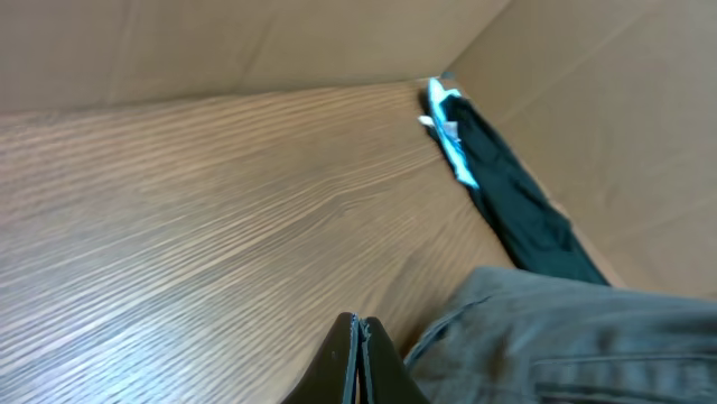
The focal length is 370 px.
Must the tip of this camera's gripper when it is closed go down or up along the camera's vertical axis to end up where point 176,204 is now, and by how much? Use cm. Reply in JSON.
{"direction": "up", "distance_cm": 3.2}

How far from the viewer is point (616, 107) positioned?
726mm

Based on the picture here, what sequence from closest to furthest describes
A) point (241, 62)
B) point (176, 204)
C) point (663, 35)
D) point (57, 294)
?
point (57, 294), point (176, 204), point (241, 62), point (663, 35)

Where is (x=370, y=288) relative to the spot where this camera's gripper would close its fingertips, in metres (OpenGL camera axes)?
(0.011, -0.051, -0.266)

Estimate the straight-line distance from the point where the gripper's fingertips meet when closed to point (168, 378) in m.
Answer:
0.187

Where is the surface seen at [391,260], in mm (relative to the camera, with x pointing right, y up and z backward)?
(35, -64, -402)

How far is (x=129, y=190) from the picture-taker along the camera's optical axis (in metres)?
0.271

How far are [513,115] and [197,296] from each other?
0.819 meters

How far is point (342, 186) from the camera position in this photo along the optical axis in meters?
0.423

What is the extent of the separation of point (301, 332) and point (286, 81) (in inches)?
11.92

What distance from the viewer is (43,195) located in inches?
9.26

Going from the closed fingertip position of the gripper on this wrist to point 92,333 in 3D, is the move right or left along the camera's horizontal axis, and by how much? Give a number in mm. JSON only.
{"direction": "left", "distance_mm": 156}

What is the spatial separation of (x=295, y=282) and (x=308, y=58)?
0.890 feet

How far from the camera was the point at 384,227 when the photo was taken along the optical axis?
1.405ft

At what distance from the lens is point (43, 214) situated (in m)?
0.229

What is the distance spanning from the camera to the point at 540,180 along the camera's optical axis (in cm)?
86.7

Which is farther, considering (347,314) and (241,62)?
(241,62)

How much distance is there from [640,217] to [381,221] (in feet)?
2.136

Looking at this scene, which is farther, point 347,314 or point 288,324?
point 288,324

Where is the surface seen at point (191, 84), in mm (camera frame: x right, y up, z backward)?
(-160, 112, -343)

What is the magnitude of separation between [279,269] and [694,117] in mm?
788

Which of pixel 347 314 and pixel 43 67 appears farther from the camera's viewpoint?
pixel 43 67

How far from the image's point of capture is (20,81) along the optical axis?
0.770 feet

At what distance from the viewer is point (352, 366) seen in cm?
7.3

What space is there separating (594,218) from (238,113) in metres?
0.795

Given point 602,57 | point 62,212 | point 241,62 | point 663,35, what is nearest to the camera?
point 62,212

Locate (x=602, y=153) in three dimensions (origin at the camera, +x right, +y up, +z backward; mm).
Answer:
(515, 106, -766)
